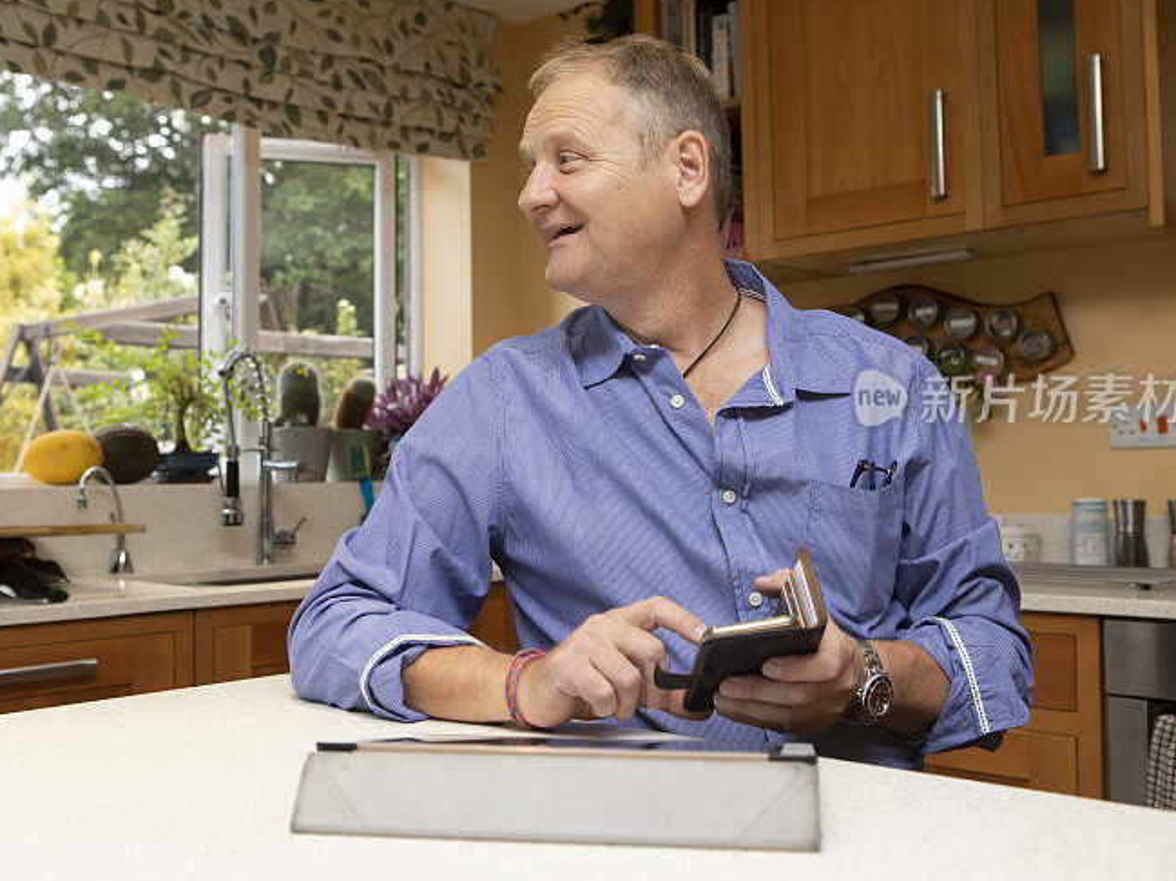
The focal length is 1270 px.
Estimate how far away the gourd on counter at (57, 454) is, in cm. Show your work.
Edge pixels: (21, 459), (102, 458)
Physical span ≈ 19.7 cm
Apparent span = √((102 - 21)² + (459 - 458)²) = 81 px
Distance from the camera = focal length × physical span / apparent span = 1270 × 19.7 / 81 = 308.9 cm
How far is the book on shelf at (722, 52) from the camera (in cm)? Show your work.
Edge pixels: (718, 14), (722, 99)
Physical span ≈ 23.0 cm
Apparent span = √((722 - 718)² + (99 - 14)²) = 85 px
Distance from the camera = focal length × physical span / apparent span = 1270 × 23.0 / 85 = 343.6 cm
